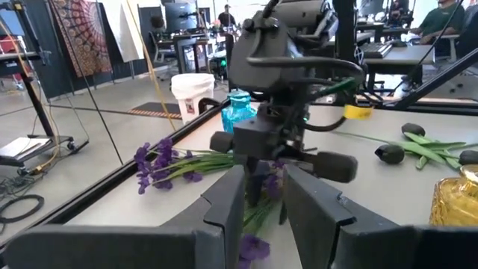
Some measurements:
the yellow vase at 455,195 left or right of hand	Right
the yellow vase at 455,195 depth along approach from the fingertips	10.6 cm
